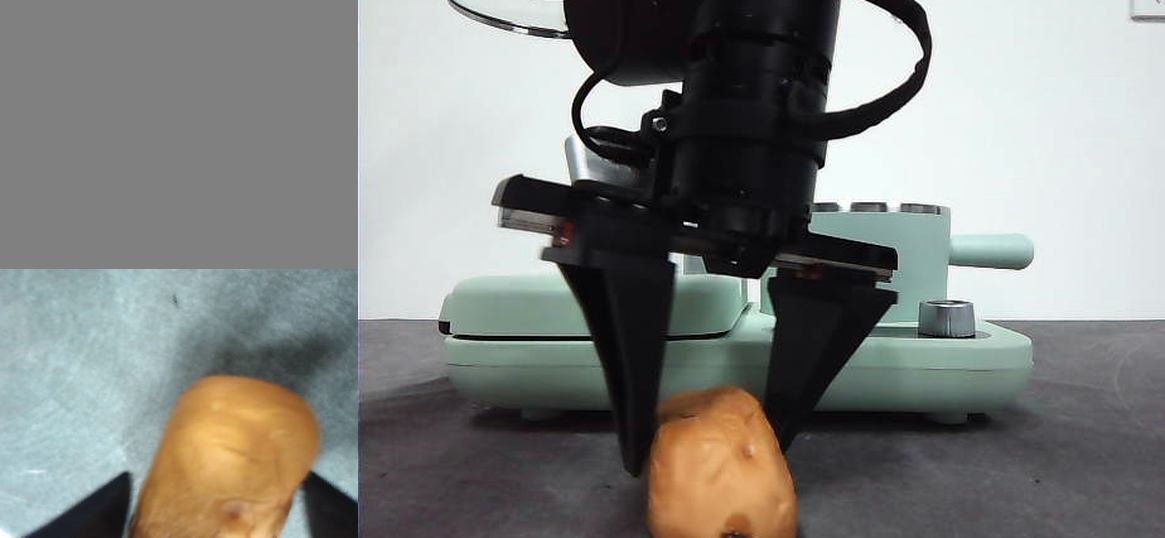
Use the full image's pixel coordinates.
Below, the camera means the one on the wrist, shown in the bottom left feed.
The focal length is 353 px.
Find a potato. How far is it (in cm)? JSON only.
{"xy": [224, 437], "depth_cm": 9.4}
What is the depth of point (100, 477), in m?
0.16
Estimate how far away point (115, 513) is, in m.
0.10
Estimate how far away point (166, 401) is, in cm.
14.0
